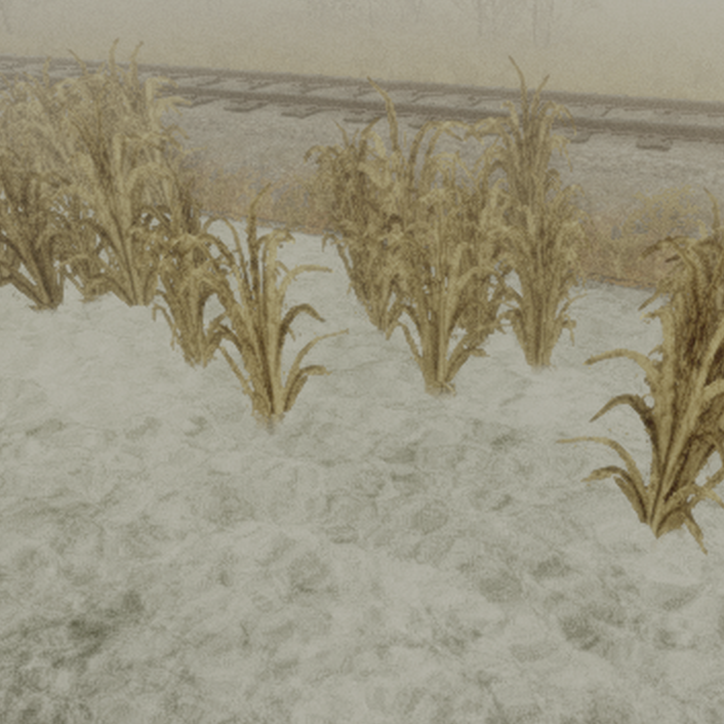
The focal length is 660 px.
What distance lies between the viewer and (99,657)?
3.49m

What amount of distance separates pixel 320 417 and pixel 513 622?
212 centimetres

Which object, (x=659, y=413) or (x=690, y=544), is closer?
(x=659, y=413)

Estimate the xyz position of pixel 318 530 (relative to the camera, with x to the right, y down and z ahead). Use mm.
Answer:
(-228, 981, 4043)

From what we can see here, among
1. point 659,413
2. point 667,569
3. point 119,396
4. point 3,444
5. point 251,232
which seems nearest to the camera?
point 659,413

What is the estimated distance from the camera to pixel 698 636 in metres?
3.19

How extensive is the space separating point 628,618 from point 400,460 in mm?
1725

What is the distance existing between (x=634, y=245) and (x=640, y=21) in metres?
21.6

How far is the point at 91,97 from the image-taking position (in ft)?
25.2

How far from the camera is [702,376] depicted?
2.80 m

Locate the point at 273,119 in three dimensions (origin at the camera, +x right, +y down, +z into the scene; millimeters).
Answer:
(-1205, -3454, 9291)

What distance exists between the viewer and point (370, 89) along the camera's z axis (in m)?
10.6

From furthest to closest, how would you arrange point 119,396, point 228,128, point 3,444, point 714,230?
1. point 228,128
2. point 119,396
3. point 3,444
4. point 714,230

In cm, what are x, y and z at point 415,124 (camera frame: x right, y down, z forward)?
(74, -320, 853)

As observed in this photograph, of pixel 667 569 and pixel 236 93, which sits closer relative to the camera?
pixel 667 569

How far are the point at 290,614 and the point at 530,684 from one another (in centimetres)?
126

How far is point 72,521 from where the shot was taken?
430 cm

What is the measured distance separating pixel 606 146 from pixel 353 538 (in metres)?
5.87

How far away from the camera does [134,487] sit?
14.8ft

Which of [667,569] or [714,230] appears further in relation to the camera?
[714,230]

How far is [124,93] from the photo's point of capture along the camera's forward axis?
7.55m

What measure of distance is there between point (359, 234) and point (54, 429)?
8.71 ft

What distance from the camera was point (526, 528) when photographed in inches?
153
